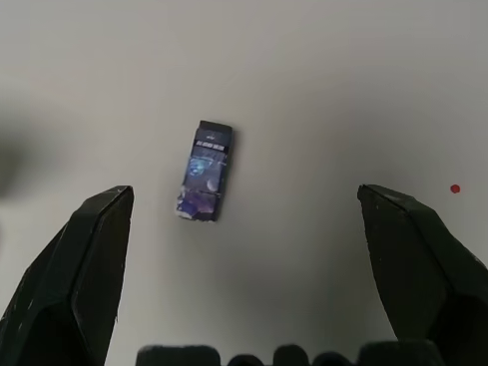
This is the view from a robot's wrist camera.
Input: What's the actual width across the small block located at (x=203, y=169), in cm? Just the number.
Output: 1.8
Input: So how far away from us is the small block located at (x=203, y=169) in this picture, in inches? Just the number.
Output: 6.5
